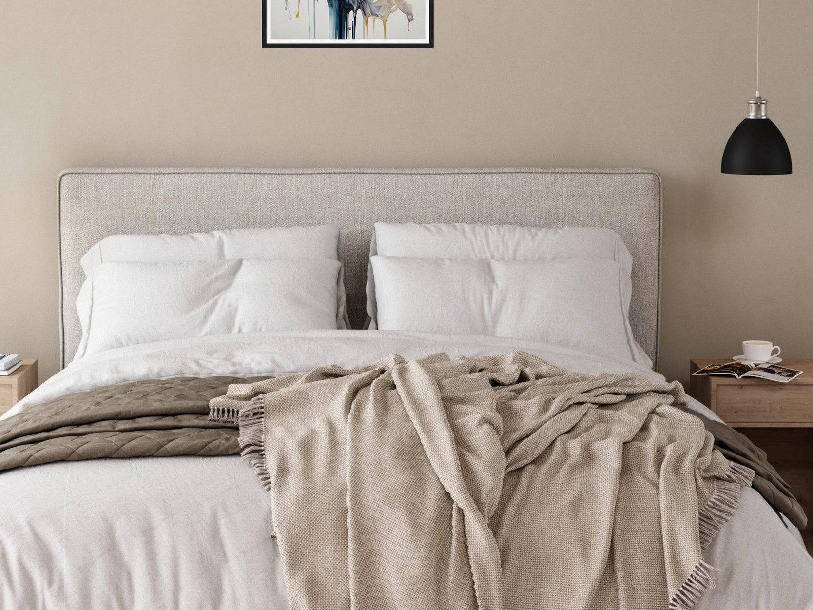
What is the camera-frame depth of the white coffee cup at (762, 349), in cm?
324.4
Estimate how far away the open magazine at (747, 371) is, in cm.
318.6
